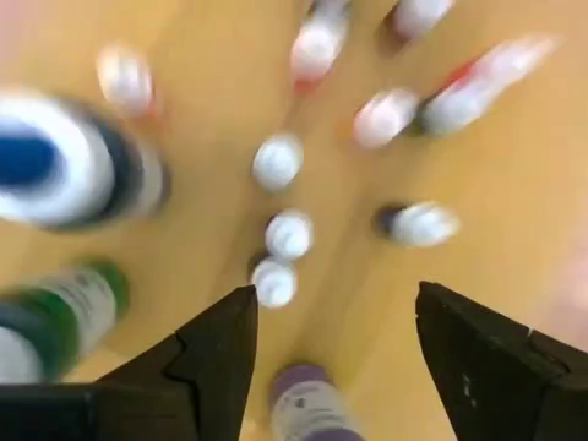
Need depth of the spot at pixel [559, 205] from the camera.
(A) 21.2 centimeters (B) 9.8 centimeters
(A) 21.2 centimeters
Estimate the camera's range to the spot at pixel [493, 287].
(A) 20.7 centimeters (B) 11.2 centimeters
(A) 20.7 centimeters
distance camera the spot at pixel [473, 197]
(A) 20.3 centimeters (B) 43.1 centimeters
(A) 20.3 centimeters
